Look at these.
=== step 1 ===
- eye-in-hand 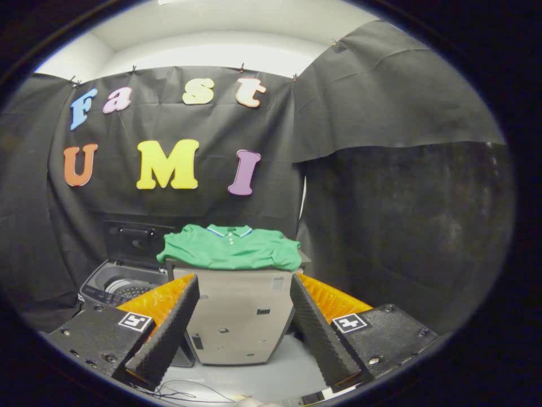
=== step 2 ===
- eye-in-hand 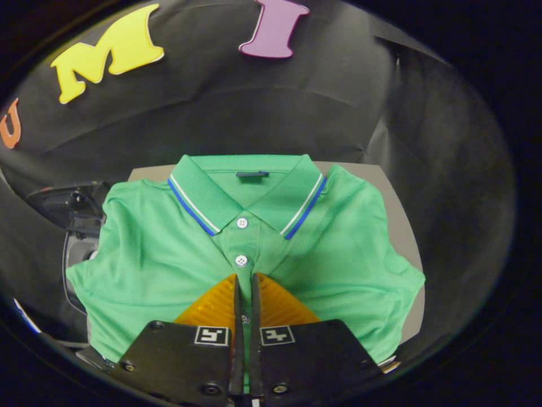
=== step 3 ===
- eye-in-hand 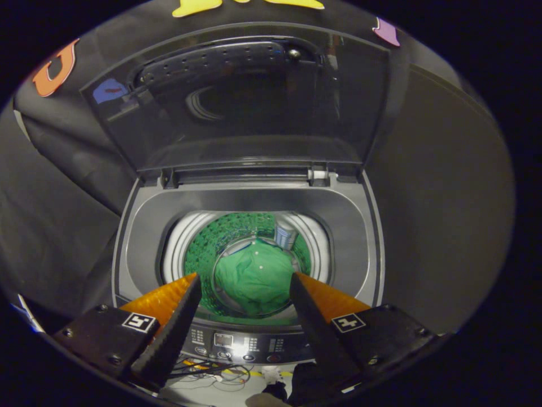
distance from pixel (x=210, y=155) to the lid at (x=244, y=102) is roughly 9.6 centimetres
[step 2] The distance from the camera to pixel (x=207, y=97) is 39.6 centimetres.
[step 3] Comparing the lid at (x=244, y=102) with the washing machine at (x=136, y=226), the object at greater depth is the washing machine.
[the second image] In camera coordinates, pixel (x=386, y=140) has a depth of 43.8 centimetres.
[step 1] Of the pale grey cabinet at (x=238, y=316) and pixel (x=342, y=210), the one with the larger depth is pixel (x=342, y=210).
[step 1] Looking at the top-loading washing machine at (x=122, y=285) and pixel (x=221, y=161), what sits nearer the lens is the top-loading washing machine at (x=122, y=285).
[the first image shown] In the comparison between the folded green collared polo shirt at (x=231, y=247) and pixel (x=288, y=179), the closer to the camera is the folded green collared polo shirt at (x=231, y=247).
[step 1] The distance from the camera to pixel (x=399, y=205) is 46.6 centimetres.
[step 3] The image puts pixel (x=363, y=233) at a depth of 19.5 centimetres.
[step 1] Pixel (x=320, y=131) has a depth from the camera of 74.1 centimetres.
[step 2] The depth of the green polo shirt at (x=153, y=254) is 12.8 centimetres.
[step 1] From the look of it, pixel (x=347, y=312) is 8.5 centimetres from the camera.
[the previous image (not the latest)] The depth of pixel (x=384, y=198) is 19.5 centimetres.
